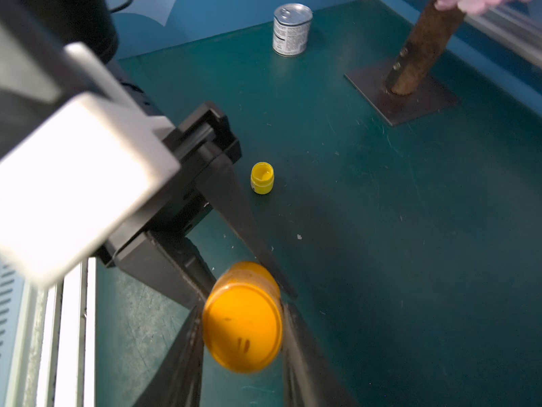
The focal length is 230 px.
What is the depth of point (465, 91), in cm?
41.8
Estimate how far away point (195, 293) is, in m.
0.119
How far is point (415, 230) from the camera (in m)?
0.299
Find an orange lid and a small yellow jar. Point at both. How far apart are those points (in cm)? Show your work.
Orange lid: pixel (244, 319), depth ≈ 8.5 cm
Small yellow jar: pixel (262, 177), depth ≈ 31.9 cm
Gap in the image plane ≈ 6.9 cm
Depth gap = 31.9 − 8.5 = 23.4 cm
Total distance = √(gap in the image plane² + depth gap²) = √(6.9² + 23.4²) = 24.4 cm
